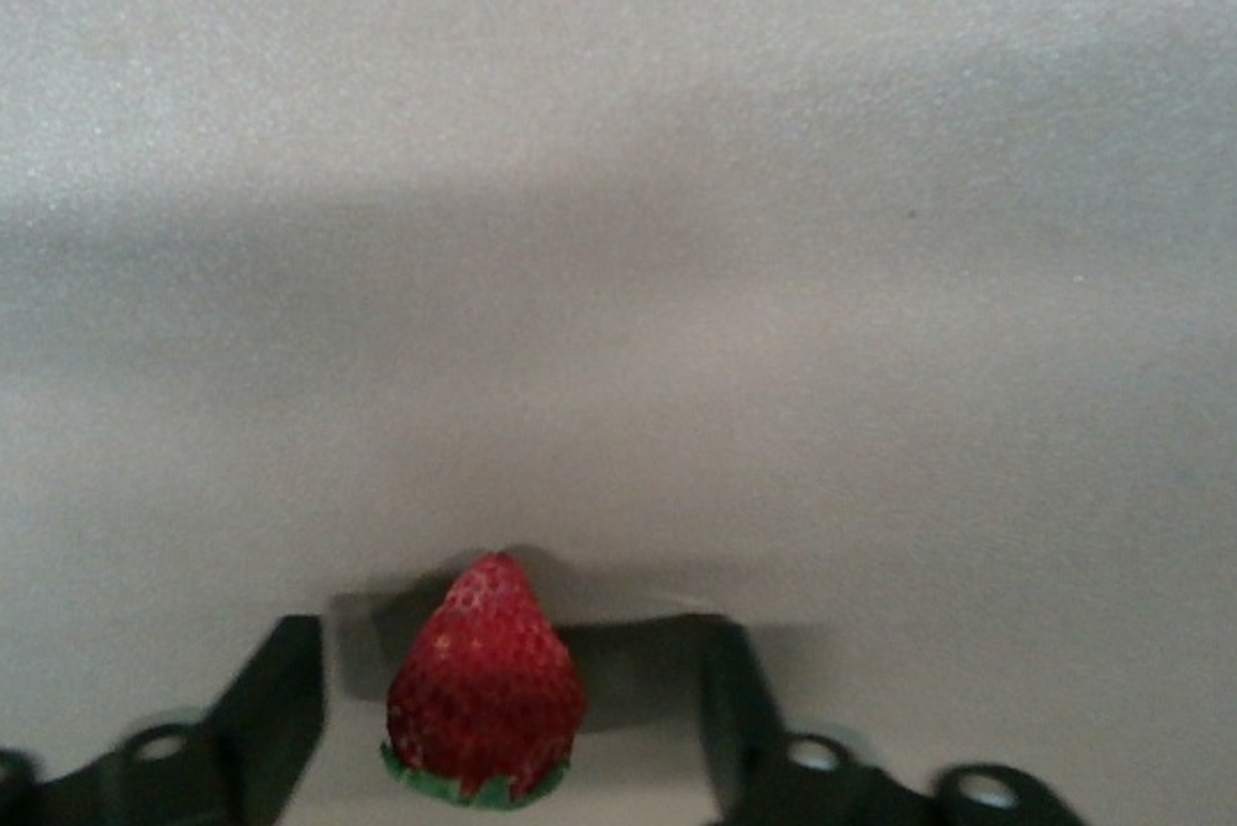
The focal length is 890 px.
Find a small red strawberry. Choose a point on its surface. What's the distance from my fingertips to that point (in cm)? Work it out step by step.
Where the fingertips would meet: at (512, 694), depth ≈ 16.4 cm
Small red strawberry: at (486, 698), depth ≈ 13.2 cm
Forward = object depth - fingertip depth = 13.2 - 16.4 = -3.2 cm
Right of the fingertips ≈ -0.2 cm
Down from the fingertips ≈ -1.2 cm
Straight-line distance = √(forward² + right² + down²) = √((-3.2)² + (-0.2)² + (-1.2)²) = 3.4 cm
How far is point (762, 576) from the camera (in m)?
0.148
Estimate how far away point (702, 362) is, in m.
0.139
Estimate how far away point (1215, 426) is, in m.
0.136
